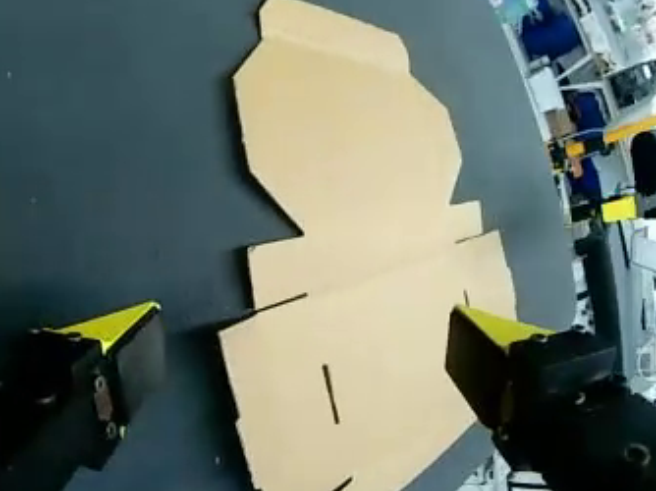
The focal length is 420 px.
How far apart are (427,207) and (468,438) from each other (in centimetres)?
24.0

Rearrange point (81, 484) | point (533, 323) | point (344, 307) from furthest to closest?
point (533, 323), point (344, 307), point (81, 484)

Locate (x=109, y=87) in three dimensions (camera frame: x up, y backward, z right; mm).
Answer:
(79, -184, -116)

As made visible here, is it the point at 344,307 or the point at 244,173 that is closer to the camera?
the point at 244,173

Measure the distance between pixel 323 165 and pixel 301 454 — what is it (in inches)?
7.56

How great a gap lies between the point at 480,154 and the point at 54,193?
449 mm

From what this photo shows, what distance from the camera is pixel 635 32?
3149mm

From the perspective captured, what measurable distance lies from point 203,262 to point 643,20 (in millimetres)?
5064

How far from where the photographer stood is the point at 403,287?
0.327m

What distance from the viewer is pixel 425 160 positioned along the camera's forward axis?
0.374 meters

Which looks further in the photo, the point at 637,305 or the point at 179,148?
the point at 637,305

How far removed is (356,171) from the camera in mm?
304

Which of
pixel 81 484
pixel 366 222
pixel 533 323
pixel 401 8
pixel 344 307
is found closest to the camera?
pixel 81 484

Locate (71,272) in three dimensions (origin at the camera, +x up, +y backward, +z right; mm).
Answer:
(-17, -166, -117)

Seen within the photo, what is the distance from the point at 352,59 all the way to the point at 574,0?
4479mm

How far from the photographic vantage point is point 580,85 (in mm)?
3495

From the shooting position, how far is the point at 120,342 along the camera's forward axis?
0.262 feet

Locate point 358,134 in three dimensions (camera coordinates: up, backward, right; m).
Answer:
(0.085, -0.312, 0.024)

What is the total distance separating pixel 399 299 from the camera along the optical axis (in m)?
0.322

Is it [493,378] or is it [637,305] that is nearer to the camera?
[493,378]

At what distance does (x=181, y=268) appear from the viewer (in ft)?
0.675

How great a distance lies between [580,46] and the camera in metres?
3.391

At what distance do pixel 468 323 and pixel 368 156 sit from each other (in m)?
0.234
